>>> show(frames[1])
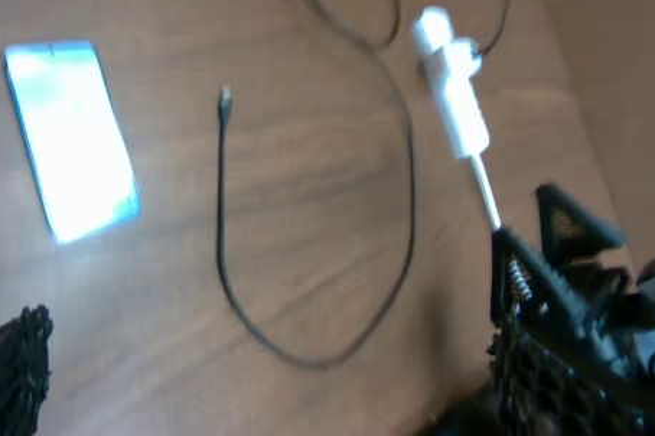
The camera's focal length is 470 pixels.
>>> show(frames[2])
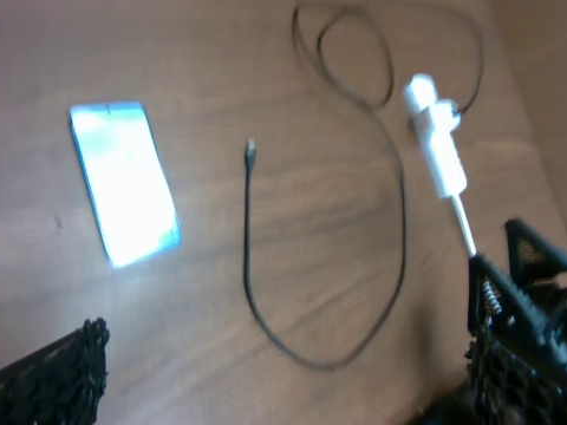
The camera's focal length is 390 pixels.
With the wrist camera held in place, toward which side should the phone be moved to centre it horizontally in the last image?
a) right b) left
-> a
